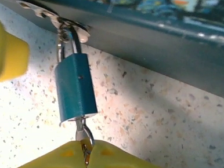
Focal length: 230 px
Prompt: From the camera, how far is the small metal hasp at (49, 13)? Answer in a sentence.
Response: The distance between the lens and the small metal hasp at (49, 13) is 8.4 cm.

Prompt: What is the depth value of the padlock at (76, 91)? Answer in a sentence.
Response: The distance between the lens and the padlock at (76, 91) is 8.5 cm.

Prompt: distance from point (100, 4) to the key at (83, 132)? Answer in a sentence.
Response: Between point (100, 4) and the key at (83, 132), the distance is 5.1 cm.

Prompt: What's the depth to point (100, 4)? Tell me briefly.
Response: Point (100, 4) sits 6.1 cm from the camera.

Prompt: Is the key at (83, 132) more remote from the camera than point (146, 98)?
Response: No.

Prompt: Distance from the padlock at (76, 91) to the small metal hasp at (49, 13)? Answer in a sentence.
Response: The segment joining the small metal hasp at (49, 13) and the padlock at (76, 91) has a length of 3.2 cm.

